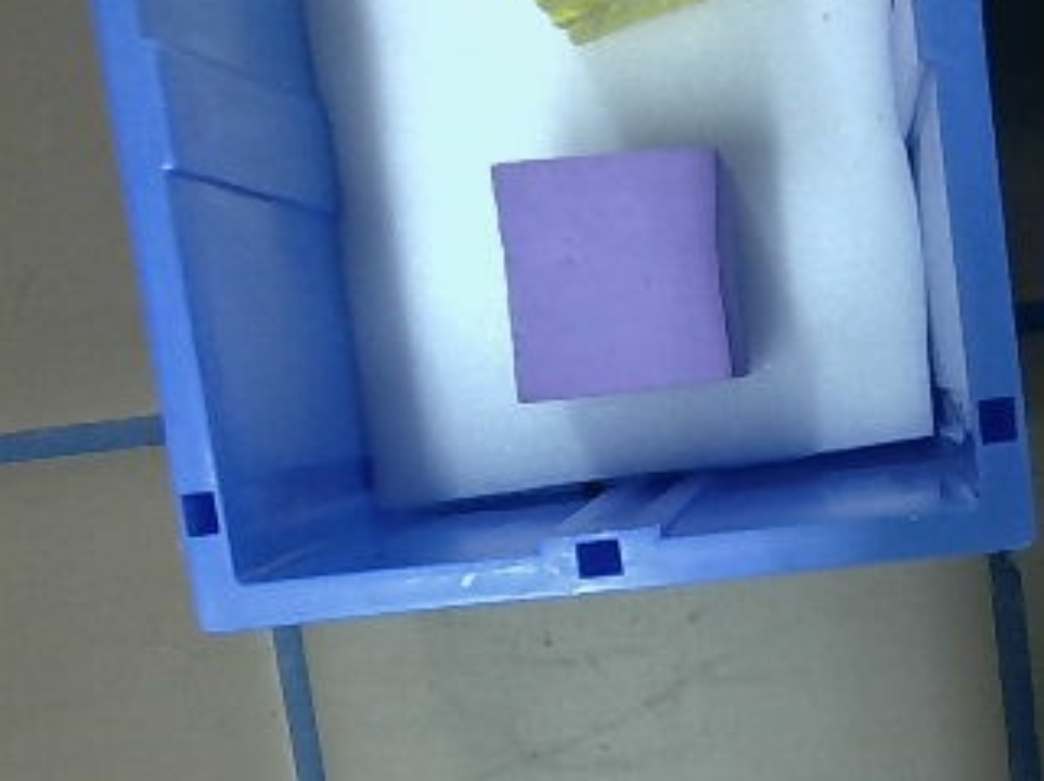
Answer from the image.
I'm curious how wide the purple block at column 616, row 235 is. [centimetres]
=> 5.9 centimetres.
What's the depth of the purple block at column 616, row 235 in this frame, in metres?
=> 0.400 metres.
